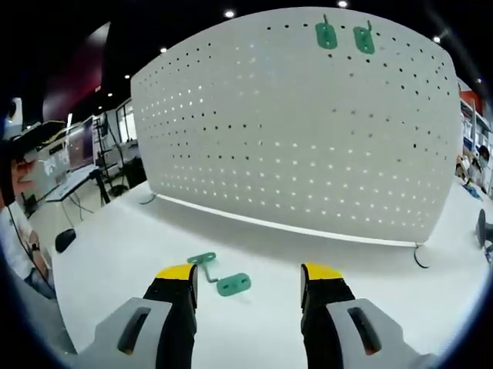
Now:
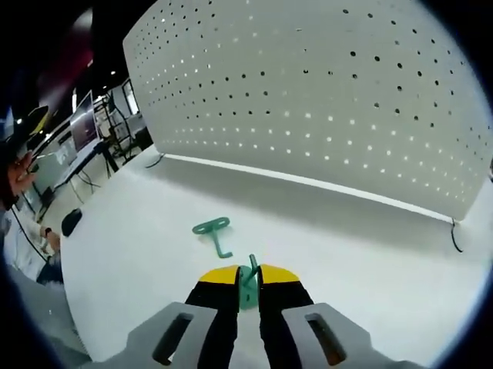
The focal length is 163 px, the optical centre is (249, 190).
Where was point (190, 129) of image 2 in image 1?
[184, 178]
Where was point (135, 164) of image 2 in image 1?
[129, 199]
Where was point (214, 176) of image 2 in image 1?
[202, 219]
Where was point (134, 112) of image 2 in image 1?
[124, 140]
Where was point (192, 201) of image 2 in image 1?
[185, 238]
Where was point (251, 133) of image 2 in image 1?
[234, 187]
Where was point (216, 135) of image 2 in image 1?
[205, 186]
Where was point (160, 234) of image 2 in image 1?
[158, 263]
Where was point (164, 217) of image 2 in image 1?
[161, 250]
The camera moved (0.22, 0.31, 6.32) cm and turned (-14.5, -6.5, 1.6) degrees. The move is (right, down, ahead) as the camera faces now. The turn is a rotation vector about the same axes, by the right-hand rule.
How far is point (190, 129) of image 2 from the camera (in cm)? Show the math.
Match in image 1: (184, 178)
Lens distortion: too large to triangulate
Depth ≈ 27.5 cm
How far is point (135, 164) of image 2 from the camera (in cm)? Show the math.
Match in image 1: (129, 199)
Lens distortion: too large to triangulate
Depth ≈ 41.0 cm
